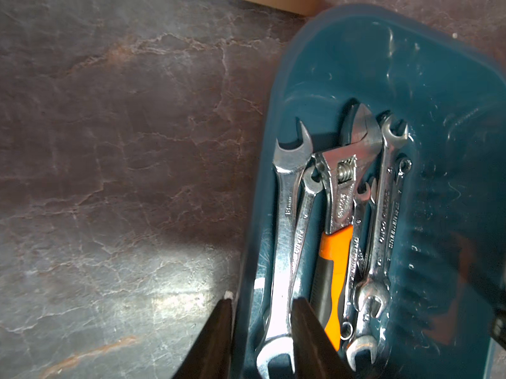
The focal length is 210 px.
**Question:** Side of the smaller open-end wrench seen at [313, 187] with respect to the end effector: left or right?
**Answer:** right

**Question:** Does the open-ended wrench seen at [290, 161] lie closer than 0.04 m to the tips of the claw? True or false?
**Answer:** False

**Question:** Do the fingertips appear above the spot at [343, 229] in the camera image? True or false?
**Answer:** False

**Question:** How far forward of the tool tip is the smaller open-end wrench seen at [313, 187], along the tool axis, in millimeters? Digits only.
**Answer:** 74

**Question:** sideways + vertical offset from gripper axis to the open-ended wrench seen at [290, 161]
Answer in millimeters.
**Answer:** 20 to the right and 37 up

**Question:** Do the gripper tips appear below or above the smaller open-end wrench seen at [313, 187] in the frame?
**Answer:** Below

